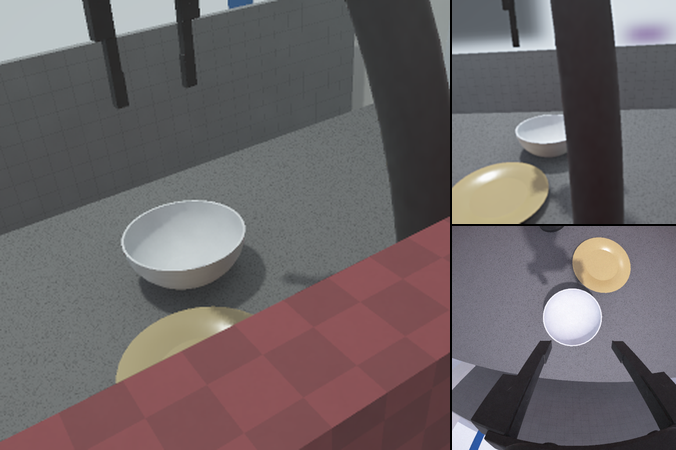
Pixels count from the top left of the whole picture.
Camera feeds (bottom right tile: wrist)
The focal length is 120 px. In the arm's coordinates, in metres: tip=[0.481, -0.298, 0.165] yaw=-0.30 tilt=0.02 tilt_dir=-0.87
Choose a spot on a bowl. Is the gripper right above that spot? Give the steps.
Bowl: at (572, 317)
Spot straight below the gripper: (575, 312)
Error right in the picture ≈ -0.010 m
Error up in the picture ≈ -0.016 m
Picture right, in the arm's axes = (cos(yaw), sin(yaw)) = (cos(-0.30), sin(-0.30)) = (0.955, -0.296)
Picture up, in the arm's axes = (-sin(yaw), cos(yaw)) = (0.296, 0.955)
Move = error right · picture right + error up · picture up = -0.010 · (0.955, -0.296) + (-0.016) · (0.296, 0.955) = (-0.014, -0.012) m
Goal = tip + move = (0.481, -0.298) + (-0.014, -0.012) = (0.467, -0.310) m
Length of the move = √((-0.014)² + (-0.012)²) = 0.018 m
Lined up (within 0.02 m)? 0.018 < 0.02, so yes
